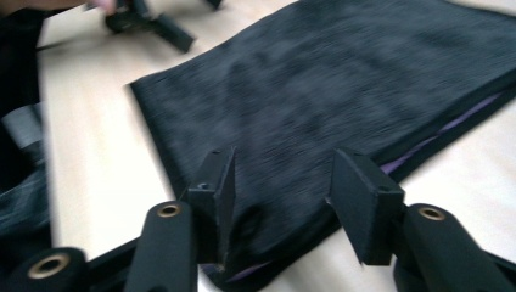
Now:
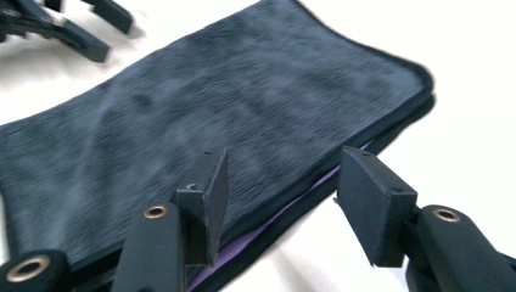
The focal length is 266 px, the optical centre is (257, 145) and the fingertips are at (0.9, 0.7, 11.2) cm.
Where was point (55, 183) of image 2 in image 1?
[198, 121]
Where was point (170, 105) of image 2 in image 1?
[288, 61]
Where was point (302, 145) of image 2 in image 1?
[427, 94]
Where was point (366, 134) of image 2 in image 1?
[493, 85]
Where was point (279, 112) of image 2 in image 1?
[397, 67]
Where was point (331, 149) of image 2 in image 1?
[459, 97]
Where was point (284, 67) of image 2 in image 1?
[394, 29]
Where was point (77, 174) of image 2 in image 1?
[218, 113]
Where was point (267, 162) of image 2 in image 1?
[394, 107]
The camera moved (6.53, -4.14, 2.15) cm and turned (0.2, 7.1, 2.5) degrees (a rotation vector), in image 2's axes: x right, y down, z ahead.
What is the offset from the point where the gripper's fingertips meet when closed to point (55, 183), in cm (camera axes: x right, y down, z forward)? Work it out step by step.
In image 1: (198, 121)
Lens distortion: small
Without the rotation = (198, 121) rotated by (-0.2, -7.1, -2.5) degrees = (161, 125)
Shift in x = 161 - 55 = 106 px
Pixels from centre = 161 - 257 = -96 px
Depth = (focal length * move right - pixels from centre * move ahead) / shift = (266 * 6.53 - (-96) * 2.15) / 106 = (1736.98 - (-206.4)) / 106 = 1943.38 / 106 = 18.3 cm
Right of the camera ~ -14.1 cm
Down from the camera ~ 2.6 cm
From the fingertips = (right, down, depth) - fingertips = (-14.1, 2.6, 18.3) - (0.9, 0.7, 11.2) = (-15.0, 1.9, 7.1) cm
Between the fingers? no
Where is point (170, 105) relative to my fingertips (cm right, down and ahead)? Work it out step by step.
In image 1: (288, 61)
Lens distortion: small
Without the rotation = (288, 61) rotated by (-0.2, -7.1, -2.5) degrees = (251, 62)
Shift in x = 251 - 170 = 81 px
Pixels from centre = 251 - 257 = -6 px
Depth = (focal length * move right - pixels from centre * move ahead) / shift = (266 * 6.53 - (-6) * 2.15) / 81 = (1736.98 - (-12.9)) / 81 = 1749.88 / 81 = 21.6 cm
Right of the camera = (x - centre x) * depth / focal length = (170 - 257) * 21.6 / 266 = -7.1 cm
Down from the camera = (y - centre y) * depth / focal length = (105 - 145) * 21.6 / 266 = -3.2 cm
From the fingertips = (right, down, depth) - fingertips = (-7.1, -3.2, 21.6) - (0.9, 0.7, 11.2) = (-8.0, -3.9, 10.4) cm
Between the fingers? no
